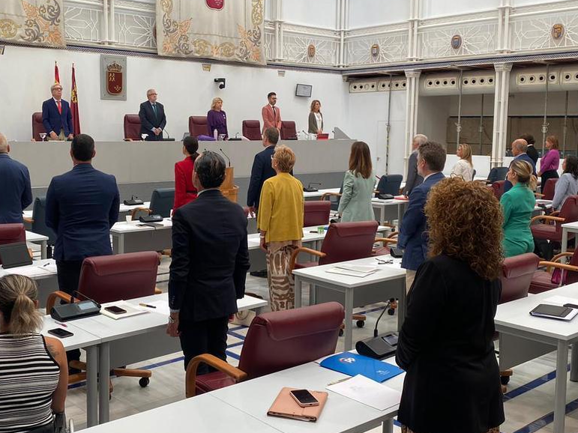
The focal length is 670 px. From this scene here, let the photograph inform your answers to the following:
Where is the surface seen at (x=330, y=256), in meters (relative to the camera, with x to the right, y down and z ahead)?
(0.35, 0.34, 5.70)

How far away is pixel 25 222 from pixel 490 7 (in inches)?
470

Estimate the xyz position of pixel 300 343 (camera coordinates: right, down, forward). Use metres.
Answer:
(0.05, 0.57, 3.01)

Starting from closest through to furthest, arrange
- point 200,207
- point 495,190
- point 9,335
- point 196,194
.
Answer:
point 9,335, point 200,207, point 196,194, point 495,190

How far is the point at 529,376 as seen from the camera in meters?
5.13

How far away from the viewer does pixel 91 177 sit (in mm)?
4503

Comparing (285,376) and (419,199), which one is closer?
(285,376)

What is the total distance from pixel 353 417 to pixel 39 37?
11763 mm

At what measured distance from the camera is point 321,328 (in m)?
3.04

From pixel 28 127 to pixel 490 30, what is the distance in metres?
10.3

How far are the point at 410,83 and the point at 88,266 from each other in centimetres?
1442

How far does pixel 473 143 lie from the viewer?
1937 centimetres

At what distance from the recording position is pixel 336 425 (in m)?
2.45

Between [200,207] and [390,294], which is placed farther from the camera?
[390,294]

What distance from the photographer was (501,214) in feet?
7.92

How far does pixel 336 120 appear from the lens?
18682mm

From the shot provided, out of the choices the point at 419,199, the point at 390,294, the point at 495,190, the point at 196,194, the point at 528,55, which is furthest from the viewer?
the point at 528,55

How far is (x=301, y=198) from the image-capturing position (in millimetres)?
5548

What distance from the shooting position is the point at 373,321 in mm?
6357

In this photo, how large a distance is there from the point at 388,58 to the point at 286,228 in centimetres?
1281

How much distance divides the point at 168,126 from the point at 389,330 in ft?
32.0

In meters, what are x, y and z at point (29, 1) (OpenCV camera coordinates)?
(-4.85, -4.03, 12.08)

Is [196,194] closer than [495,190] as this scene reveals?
Yes
